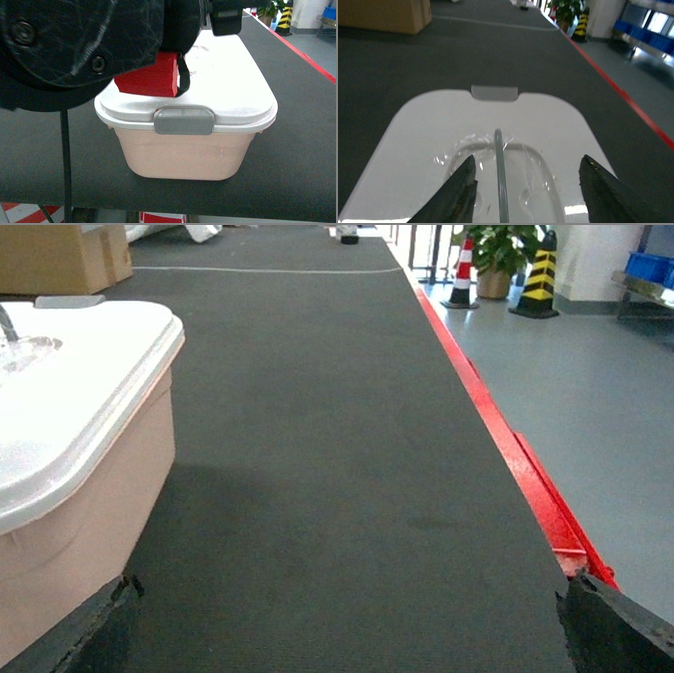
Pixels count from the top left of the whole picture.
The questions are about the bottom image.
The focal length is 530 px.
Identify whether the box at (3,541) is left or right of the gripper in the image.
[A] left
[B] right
A
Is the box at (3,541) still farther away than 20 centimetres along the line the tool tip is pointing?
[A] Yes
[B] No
B
